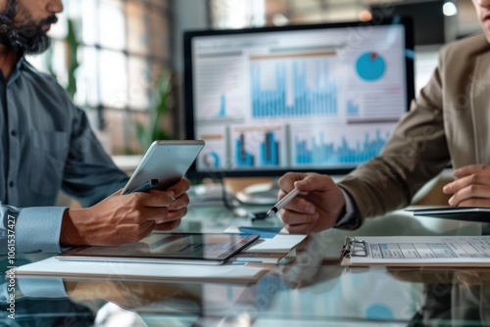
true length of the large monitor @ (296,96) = 2.0 feet
